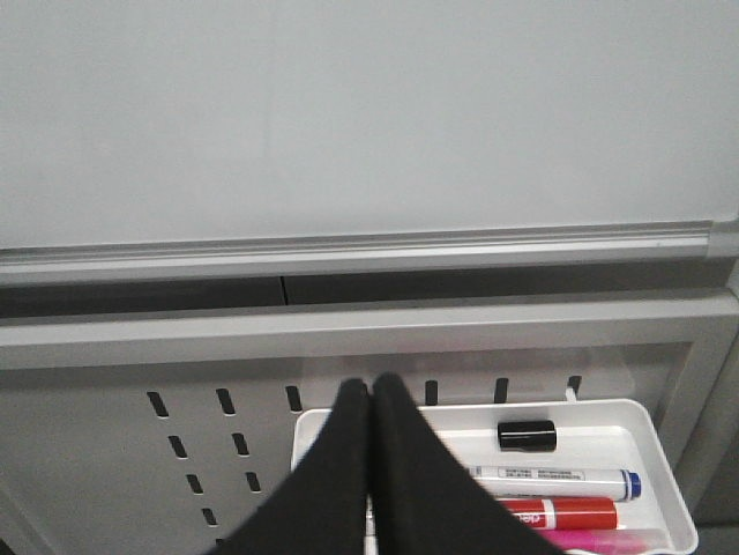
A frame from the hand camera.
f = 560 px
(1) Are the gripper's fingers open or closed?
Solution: The gripper looks closed or very nearly closed, with its dark fingertips almost together.
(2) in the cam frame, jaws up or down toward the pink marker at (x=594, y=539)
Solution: down
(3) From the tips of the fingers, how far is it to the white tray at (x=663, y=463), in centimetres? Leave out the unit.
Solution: 24
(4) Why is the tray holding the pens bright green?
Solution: The tray isn't green; it is white.
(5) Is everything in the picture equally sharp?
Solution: No, the dark gripper in the foreground is blurry while the tray and its contents are sharper.
